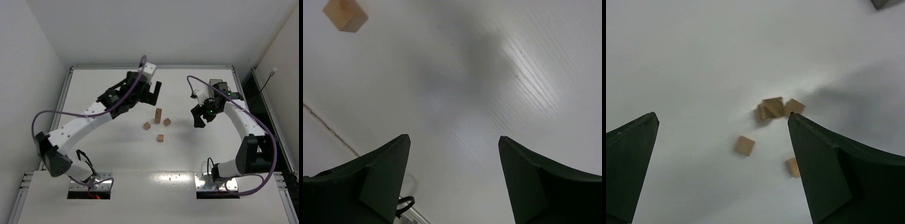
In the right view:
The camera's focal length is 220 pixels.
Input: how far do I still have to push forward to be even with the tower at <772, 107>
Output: It's 12.2 centimeters.
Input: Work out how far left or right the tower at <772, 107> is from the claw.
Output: Looks like 7.2 centimeters to the right.
